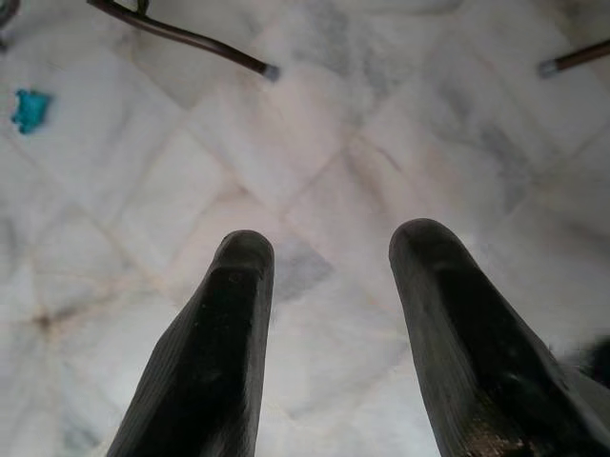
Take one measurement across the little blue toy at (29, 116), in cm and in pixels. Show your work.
Real span ≈ 8.9 cm
Endpoints: (27, 133), (34, 91)
Span in pixels = √((34 - 27)² + (133 - 91)²) = 43 px
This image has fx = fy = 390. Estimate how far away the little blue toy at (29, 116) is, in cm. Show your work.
Distance = focal length · real span / span in pixels = 390 · 8.9 / 43 = 80.7 cm
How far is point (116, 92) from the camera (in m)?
0.79
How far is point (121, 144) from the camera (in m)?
0.78
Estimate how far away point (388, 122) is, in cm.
65.6
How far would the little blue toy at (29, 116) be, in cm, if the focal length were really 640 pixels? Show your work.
Distance = focal length · real span / span in pixels = 640 · 8.9 / 43 = 132.5 cm
